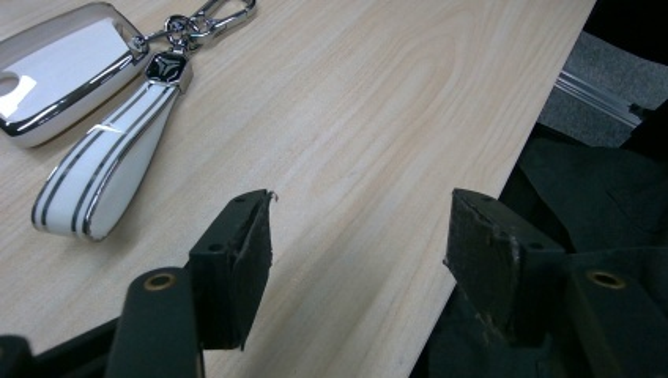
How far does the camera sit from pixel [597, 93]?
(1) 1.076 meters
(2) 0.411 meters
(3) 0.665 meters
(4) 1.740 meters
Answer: (1) 1.076 meters
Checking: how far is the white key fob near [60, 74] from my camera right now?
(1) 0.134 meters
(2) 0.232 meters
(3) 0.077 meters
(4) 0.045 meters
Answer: (1) 0.134 meters
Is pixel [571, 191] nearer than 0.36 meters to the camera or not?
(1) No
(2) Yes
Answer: (2) Yes
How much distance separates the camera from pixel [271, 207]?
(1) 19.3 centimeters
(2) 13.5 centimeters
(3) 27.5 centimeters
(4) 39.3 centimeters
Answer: (2) 13.5 centimeters
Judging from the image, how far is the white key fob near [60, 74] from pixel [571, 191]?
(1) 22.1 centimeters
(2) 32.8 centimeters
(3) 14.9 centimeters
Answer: (2) 32.8 centimeters
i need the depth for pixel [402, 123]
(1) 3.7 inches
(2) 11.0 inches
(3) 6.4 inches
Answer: (3) 6.4 inches
